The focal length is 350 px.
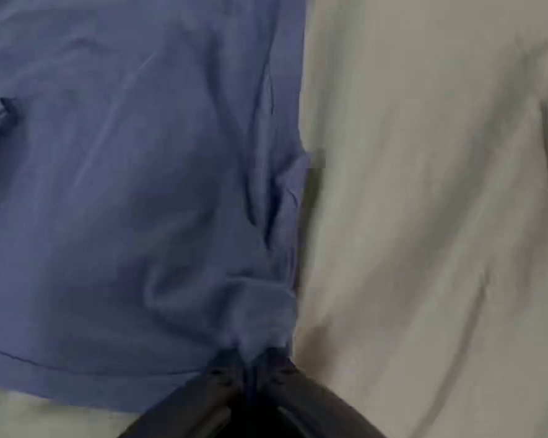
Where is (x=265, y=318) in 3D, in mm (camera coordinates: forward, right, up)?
(126, -3, -37)

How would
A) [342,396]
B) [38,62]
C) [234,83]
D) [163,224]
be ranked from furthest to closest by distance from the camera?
1. [38,62]
2. [234,83]
3. [163,224]
4. [342,396]

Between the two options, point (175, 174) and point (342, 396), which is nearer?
point (342, 396)

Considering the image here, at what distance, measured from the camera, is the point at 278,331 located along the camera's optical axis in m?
0.13

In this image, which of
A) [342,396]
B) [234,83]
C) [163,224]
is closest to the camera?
[342,396]

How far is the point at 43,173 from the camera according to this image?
161 mm

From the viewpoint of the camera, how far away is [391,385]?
12.2 cm

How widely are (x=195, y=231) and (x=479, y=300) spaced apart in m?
0.12

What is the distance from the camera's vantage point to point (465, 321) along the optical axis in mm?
128

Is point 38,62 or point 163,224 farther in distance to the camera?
point 38,62

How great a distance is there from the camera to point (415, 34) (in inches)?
7.43

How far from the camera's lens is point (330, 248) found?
14.4 cm

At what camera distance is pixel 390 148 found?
160 mm

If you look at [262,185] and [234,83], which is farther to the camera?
[234,83]

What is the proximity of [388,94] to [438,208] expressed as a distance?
0.07 m

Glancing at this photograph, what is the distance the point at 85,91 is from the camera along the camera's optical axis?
178mm

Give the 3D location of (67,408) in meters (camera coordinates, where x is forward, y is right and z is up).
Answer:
(0.124, -0.090, -0.086)

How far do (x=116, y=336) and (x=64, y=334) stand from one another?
0.03 m

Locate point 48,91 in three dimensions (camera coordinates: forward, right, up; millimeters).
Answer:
(181, -141, 80)

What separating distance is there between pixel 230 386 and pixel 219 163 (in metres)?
0.10

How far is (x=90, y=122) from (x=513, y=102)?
238 millimetres

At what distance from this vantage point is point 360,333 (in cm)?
13.1
